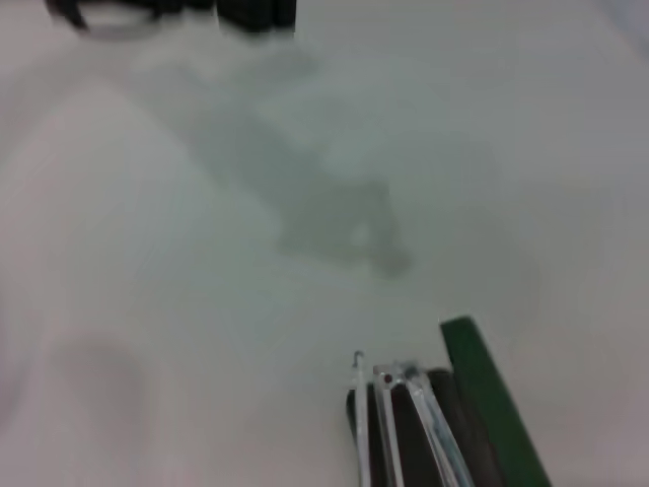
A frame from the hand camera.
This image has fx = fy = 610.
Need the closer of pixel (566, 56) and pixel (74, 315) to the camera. pixel (74, 315)
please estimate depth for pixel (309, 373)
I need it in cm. 35.6
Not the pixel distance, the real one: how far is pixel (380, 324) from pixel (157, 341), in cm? 13.4
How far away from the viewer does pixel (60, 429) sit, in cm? 33.2
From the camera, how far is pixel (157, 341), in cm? 36.5
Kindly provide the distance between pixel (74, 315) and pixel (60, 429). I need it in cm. 7.2
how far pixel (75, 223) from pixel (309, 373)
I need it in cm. 19.4
